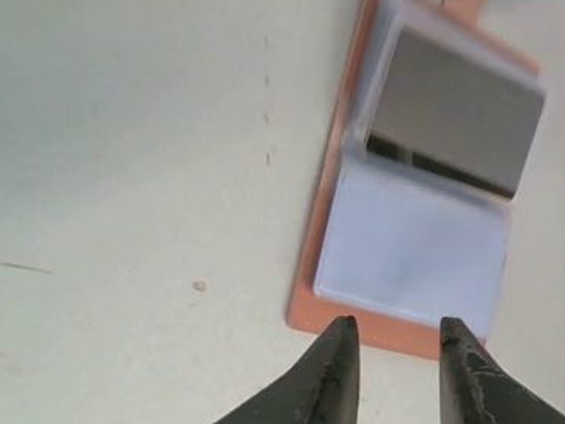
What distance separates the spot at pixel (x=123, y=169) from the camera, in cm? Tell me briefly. The spot at pixel (x=123, y=169) is at a depth of 24.9 centimetres.
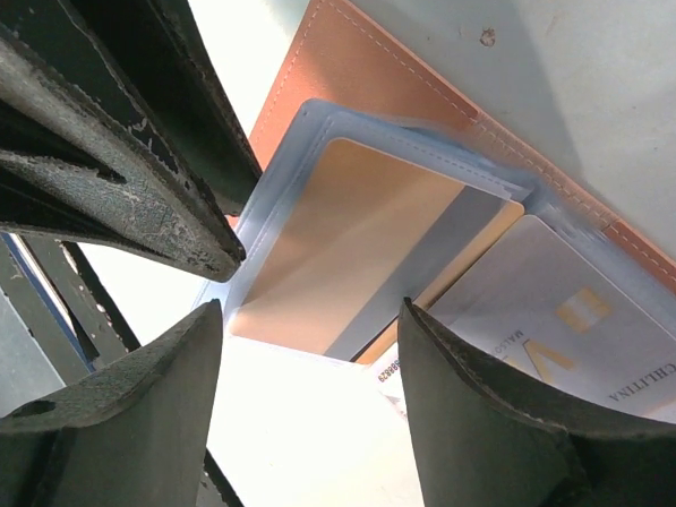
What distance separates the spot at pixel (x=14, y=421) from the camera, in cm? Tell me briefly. The spot at pixel (x=14, y=421) is at a depth of 6.1 centimetres.
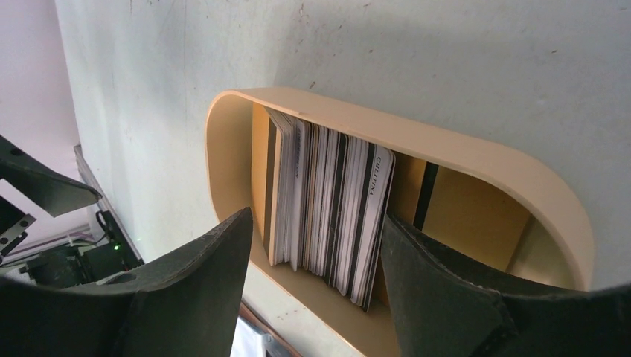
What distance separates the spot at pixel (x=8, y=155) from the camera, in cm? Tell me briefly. The spot at pixel (x=8, y=155) is at a depth of 26.7 centimetres.
